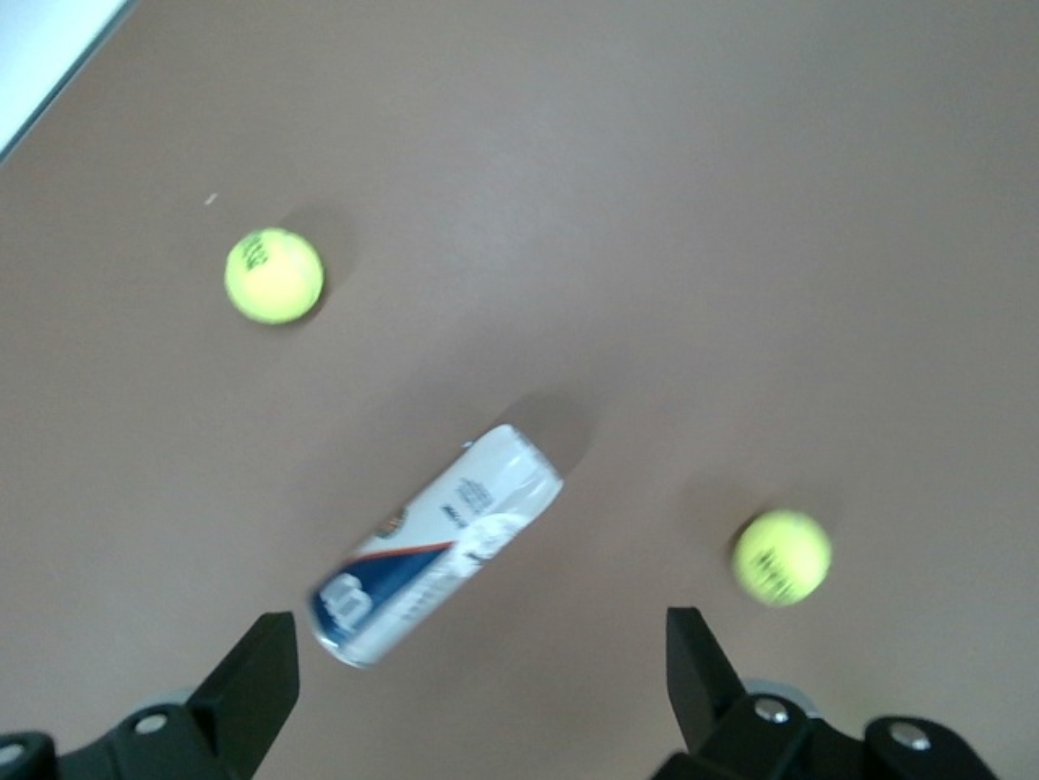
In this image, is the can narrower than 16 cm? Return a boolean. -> True
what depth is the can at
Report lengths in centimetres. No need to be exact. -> 47
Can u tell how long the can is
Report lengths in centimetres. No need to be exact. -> 22
